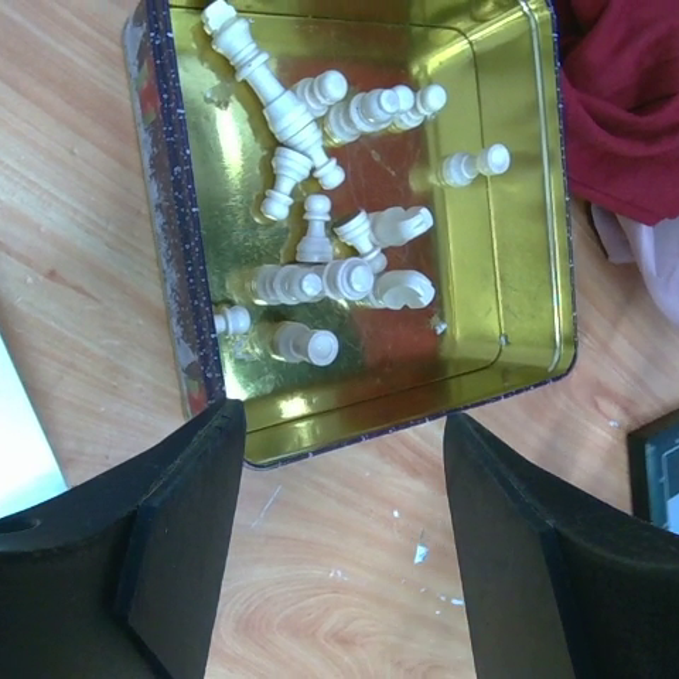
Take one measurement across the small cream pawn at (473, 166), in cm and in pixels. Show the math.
Physical size ≈ 3.4 cm
Opposite edges: (440, 174), (509, 158)
Apparent size = √((509 - 440)² + (174 - 158)²) = 71 px
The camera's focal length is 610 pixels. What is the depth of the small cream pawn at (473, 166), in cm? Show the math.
Depth = focal length · physical size / apparent size = 610 · 3.4 / 71 = 29.2 cm
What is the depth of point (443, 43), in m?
0.295
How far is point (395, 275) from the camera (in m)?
0.258
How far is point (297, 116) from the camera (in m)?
0.240
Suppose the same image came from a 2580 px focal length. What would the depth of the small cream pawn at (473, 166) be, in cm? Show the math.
Depth = focal length · physical size / apparent size = 2580 · 3.4 / 71 = 123.5 cm
